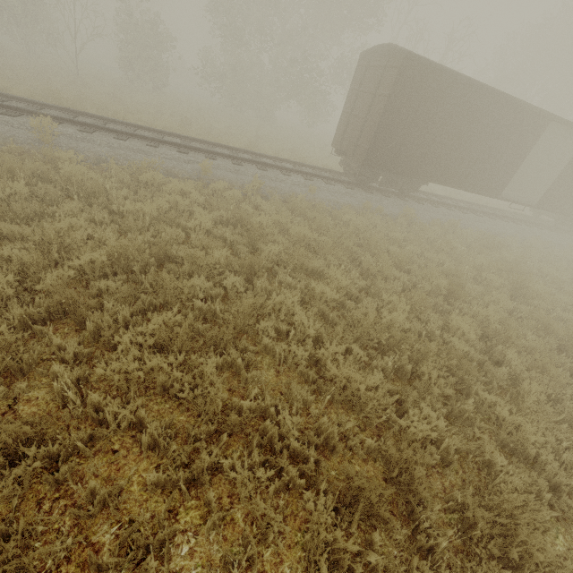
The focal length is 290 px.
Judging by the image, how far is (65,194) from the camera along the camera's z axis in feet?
23.0

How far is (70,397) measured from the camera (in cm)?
311

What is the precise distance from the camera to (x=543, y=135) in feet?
54.0

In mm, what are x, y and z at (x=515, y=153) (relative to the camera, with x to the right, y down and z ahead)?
(10186, -5920, 12758)

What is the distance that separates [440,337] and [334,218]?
5.82 metres

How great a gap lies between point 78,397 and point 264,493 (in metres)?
2.29

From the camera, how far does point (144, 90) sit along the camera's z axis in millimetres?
21922

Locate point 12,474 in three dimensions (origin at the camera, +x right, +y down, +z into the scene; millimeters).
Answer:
(-2224, 1520, 2322)

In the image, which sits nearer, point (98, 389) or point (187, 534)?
point (187, 534)

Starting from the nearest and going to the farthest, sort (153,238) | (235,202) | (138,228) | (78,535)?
(78,535), (153,238), (138,228), (235,202)

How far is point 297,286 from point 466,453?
3.86m

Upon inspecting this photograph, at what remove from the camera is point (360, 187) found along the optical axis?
515 inches

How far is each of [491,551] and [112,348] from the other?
479 centimetres

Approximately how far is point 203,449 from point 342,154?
492 inches

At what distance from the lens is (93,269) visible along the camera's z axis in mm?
4734

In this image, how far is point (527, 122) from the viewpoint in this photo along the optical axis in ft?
39.3

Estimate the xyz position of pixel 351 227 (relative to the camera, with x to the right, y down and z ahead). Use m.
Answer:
(1.97, -1.78, 8.68)

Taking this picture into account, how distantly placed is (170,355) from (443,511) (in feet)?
12.5

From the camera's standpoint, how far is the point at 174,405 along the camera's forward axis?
11.8 ft

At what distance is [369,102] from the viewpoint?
442 inches

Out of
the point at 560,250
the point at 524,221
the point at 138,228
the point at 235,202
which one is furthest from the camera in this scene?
the point at 524,221

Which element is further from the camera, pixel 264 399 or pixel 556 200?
pixel 556 200

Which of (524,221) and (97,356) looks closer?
(97,356)
